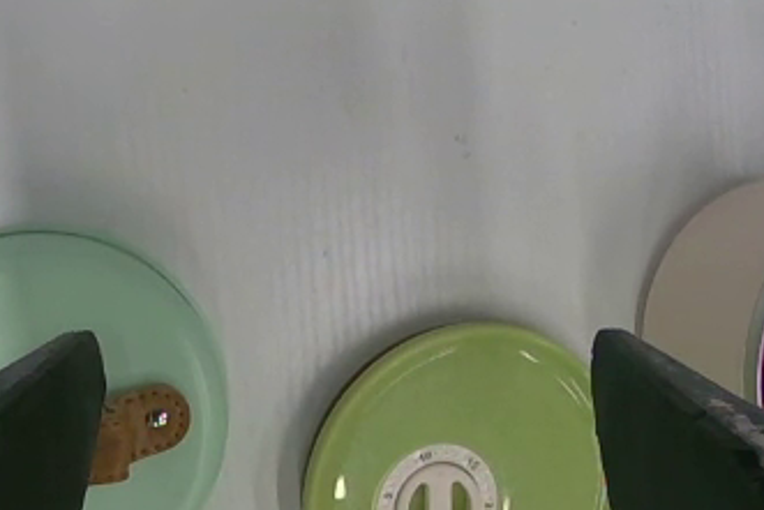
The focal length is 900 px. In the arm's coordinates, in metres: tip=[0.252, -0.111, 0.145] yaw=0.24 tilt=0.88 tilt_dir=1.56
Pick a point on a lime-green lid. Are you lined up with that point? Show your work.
Lime-green lid: at (458, 499)
Spot straight below the gripper: (221, 279)
Gap right in the image ≈ 0.076 m
Gap up in the image ≈ -0.075 m
Image right, in the arm's axes = (cos(yaw), sin(yaw)) = (cos(0.24), sin(0.24)) = (0.971, 0.238)
Image up, in the arm's axes = (-sin(yaw), cos(yaw)) = (-0.238, 0.971)
Move = gap right × image right + gap up × image up = 0.076 × (0.971, 0.238) + (-0.075) × (-0.238, 0.971) = (0.092, -0.055) m
New position = tip + move = (0.252, -0.111) + (0.092, -0.055) = (0.344, -0.166) m
Distance to move = √(0.092² + (-0.055)²) = 0.107 m
Lined up (within 0.02 m)? 0.107 ≥ 0.02, so no
